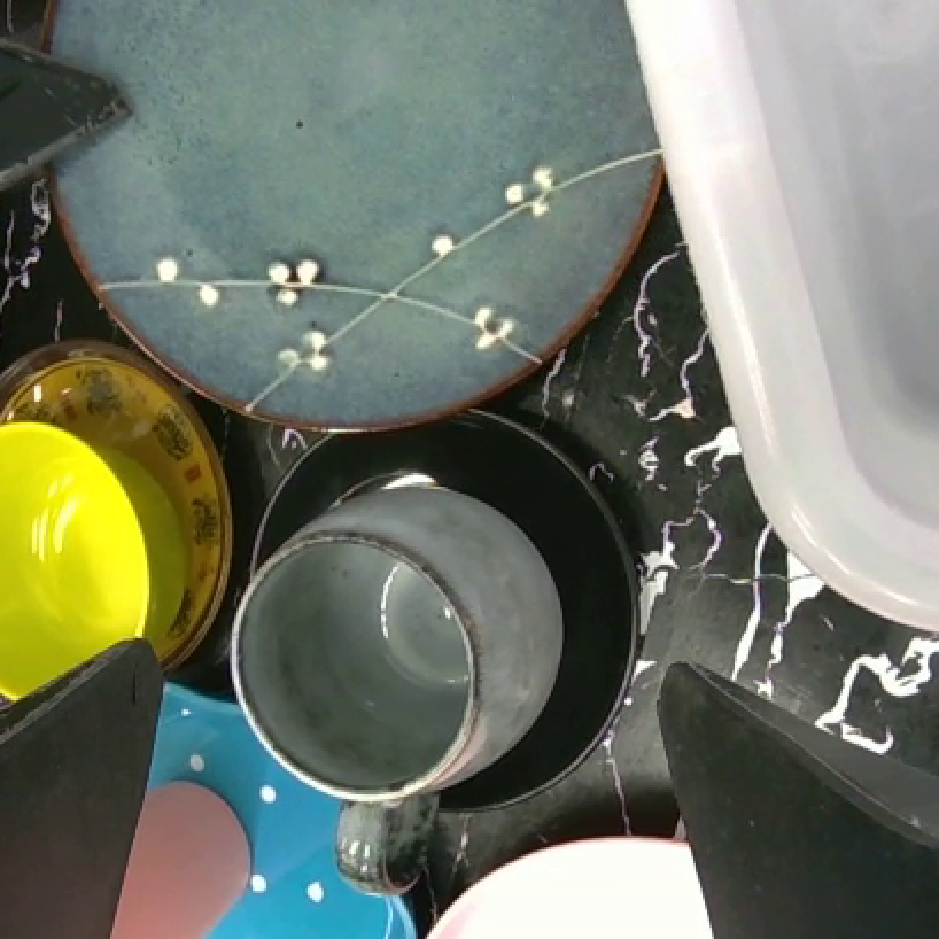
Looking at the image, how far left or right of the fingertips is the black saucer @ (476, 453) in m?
right: 0.025 meters
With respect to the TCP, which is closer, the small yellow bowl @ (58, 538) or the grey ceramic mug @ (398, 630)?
the grey ceramic mug
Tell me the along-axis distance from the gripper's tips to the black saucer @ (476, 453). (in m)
0.147 meters
